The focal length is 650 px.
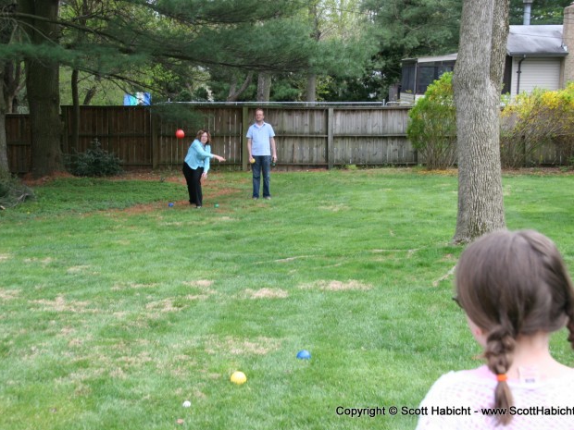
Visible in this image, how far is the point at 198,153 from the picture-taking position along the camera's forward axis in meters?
12.4

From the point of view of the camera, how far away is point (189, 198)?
13570mm

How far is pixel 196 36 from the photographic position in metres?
13.6

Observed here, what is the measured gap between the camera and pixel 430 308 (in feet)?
18.7

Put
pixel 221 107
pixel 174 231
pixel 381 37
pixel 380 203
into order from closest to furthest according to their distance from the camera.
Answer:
pixel 174 231 < pixel 380 203 < pixel 221 107 < pixel 381 37

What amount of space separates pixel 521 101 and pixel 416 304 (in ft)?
43.6

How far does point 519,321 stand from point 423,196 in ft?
38.1

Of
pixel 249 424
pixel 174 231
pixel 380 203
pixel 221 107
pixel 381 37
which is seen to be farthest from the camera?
pixel 381 37

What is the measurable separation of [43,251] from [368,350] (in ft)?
18.6

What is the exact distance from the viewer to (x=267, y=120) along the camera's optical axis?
19.7m

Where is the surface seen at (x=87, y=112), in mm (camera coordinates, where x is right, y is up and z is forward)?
(-5930, 3055, 19295)

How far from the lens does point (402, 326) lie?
521 centimetres

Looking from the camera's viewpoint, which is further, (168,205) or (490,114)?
(168,205)

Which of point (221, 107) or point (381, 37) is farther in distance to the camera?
point (381, 37)

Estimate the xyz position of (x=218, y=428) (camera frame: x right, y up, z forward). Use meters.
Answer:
(-0.38, -1.18, 3.56)

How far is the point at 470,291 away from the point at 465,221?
20.0 feet

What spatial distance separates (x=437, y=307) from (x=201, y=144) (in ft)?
25.1

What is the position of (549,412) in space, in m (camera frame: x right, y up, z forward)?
(0.63, -0.48, 1.56)

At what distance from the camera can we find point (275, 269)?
745cm

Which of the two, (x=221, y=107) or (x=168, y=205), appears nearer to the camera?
(x=168, y=205)

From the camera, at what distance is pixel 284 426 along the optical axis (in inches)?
140

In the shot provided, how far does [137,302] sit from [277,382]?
94.9 inches

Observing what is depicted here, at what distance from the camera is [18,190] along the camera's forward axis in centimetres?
1295
